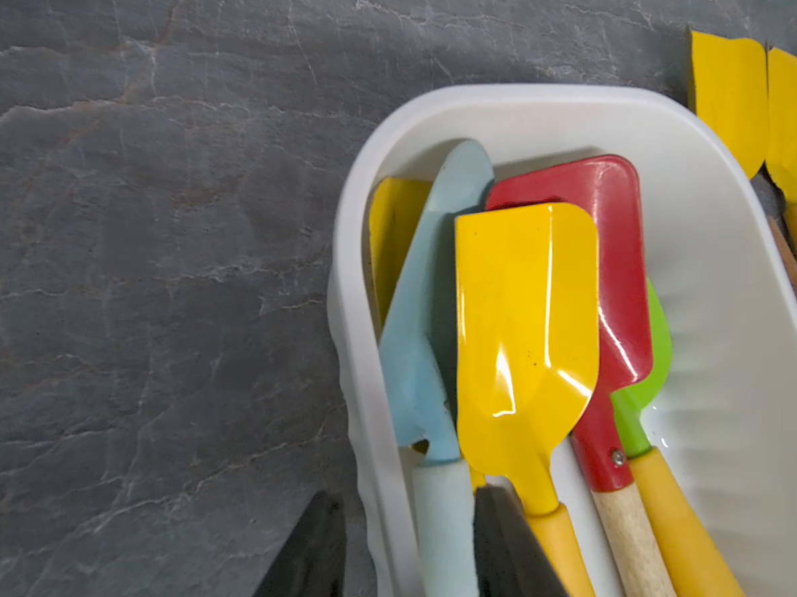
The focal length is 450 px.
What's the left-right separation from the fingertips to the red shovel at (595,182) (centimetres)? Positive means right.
7.5
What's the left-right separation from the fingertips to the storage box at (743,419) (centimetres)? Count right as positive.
14.1
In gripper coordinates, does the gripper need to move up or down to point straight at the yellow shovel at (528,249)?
up
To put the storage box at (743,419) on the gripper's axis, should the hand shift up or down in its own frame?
down
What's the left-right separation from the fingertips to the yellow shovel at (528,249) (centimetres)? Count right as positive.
4.3
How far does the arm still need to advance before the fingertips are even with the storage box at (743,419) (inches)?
3.0
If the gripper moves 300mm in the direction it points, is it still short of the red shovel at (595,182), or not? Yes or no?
no
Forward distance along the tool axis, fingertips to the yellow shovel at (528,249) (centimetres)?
7.5
